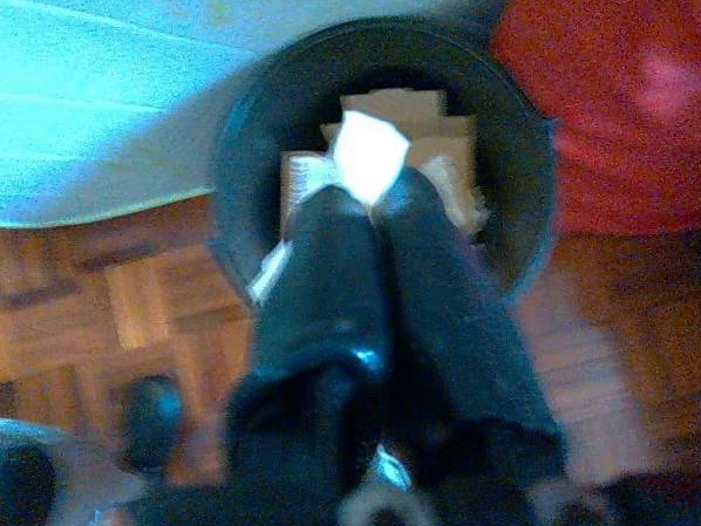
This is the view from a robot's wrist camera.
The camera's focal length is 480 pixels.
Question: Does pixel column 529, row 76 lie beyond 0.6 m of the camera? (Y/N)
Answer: N.

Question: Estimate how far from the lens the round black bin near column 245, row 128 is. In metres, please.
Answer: ~0.441 m.

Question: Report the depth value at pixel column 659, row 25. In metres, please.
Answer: ~0.302 m.

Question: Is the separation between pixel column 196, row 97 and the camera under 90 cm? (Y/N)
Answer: Y.

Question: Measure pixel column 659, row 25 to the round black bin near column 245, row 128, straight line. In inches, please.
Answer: ~12.9 in.

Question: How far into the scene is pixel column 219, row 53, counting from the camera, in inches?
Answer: ~16.5 in.

